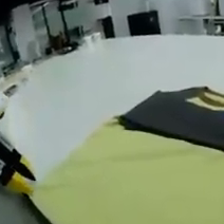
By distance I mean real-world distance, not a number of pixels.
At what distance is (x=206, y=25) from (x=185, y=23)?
0.400 m

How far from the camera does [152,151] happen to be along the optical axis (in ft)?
1.183

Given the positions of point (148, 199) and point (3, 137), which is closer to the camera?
point (148, 199)

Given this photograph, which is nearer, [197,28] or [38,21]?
[197,28]

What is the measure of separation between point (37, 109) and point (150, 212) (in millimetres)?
600

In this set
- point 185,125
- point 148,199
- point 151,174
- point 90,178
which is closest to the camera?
point 148,199

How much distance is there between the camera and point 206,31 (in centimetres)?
308.6

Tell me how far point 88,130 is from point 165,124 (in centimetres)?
17.5

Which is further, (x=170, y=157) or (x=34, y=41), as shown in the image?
(x=34, y=41)

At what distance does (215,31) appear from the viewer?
303.9 cm

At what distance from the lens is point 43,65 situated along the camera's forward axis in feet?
5.266

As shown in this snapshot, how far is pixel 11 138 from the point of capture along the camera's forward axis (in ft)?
2.013

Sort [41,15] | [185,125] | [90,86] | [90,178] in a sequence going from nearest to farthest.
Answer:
[90,178], [185,125], [90,86], [41,15]

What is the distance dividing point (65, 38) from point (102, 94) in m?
6.173

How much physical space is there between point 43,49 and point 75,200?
21.099 ft

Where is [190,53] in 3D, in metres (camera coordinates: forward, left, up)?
(0.861, -0.303, 0.251)

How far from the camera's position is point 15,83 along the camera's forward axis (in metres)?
1.312

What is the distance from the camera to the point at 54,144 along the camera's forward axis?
0.492 m

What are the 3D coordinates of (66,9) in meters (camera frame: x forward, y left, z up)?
(6.005, 1.479, 2.973)

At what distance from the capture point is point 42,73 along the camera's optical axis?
4.335 ft

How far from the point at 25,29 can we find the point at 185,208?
258.96 inches

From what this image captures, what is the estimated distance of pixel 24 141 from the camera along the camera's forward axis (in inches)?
22.06

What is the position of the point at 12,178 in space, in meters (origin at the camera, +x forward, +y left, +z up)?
(0.337, 0.172, -0.095)
